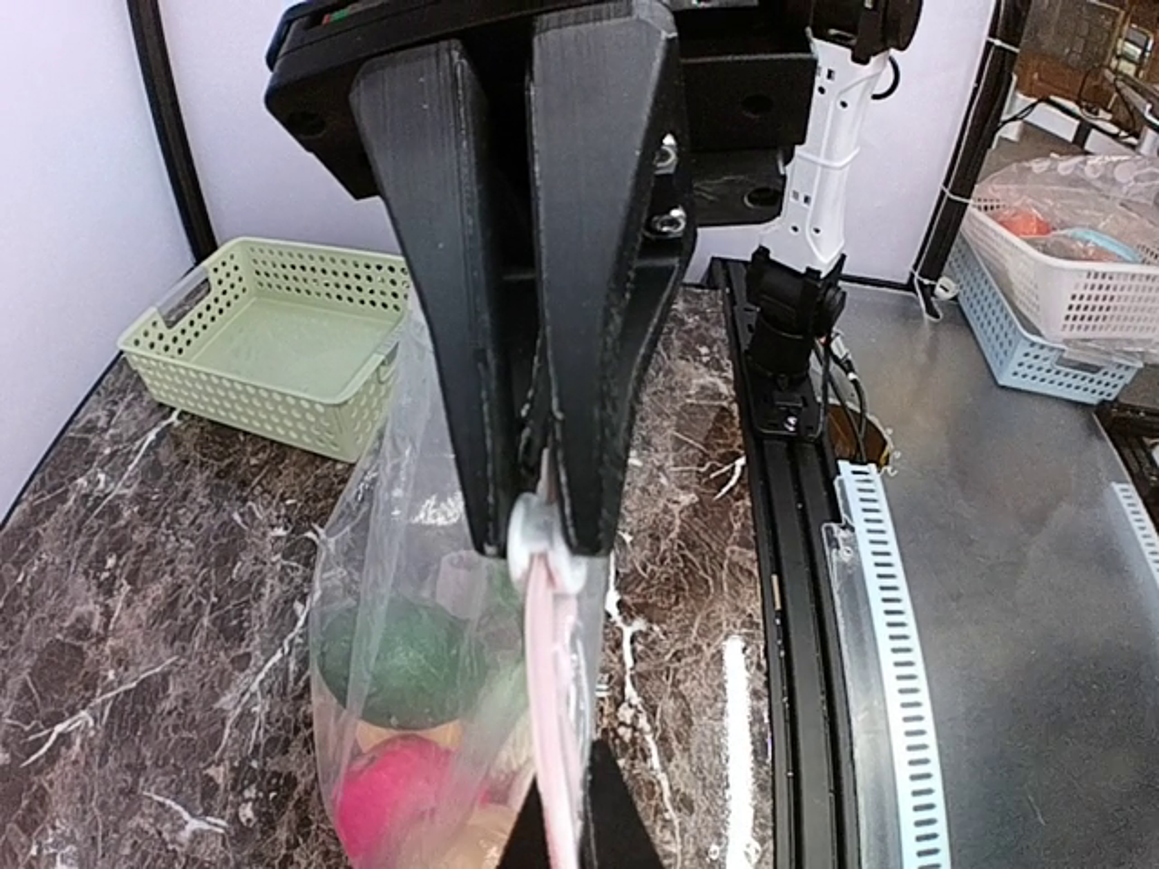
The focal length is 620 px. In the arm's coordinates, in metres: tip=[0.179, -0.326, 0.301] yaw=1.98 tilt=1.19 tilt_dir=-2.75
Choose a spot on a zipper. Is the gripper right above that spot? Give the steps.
Zipper: pixel (549, 670)
Where the gripper would land: (578, 766)
Offset right in the image: about -0.005 m
Offset up in the image: about 0.008 m
Image right, in the arm's axes = (cos(yaw), sin(yaw)) = (cos(1.98), sin(1.98)) = (-0.398, 0.917)
Image up, in the arm's axes = (-sin(yaw), cos(yaw)) = (-0.917, -0.398)
Move = offset right * image right + offset up * image up = -0.005 * (-0.398, 0.917) + 0.008 * (-0.917, -0.398) = (-0.005, -0.008) m
New position = tip + move = (0.179, -0.326) + (-0.005, -0.008) = (0.174, -0.334) m
Distance to move = sqrt((-0.005)^2 + (-0.008)^2) = 0.009 m
Lined up (within 0.02 m)? 0.009 < 0.02, so yes
